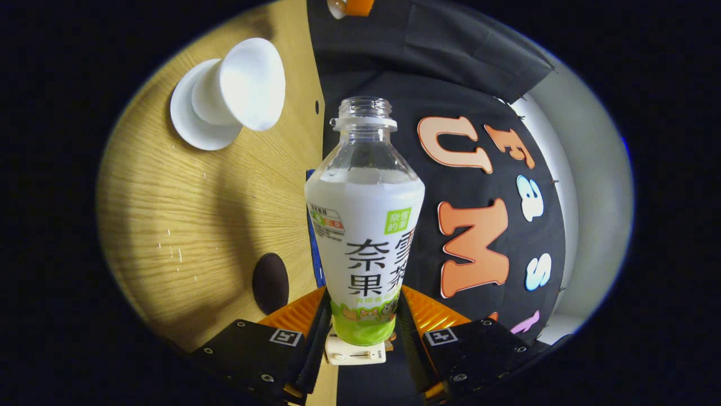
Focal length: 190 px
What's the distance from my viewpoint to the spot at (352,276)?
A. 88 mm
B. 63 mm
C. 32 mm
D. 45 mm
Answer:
A
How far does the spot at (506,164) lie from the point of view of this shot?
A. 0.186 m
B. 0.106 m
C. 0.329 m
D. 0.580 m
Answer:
D
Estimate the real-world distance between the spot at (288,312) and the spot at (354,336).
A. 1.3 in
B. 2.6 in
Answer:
B
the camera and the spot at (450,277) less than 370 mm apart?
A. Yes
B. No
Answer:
B
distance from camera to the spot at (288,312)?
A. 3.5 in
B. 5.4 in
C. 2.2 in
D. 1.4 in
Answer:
A
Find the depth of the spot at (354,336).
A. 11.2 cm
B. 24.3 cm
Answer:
A
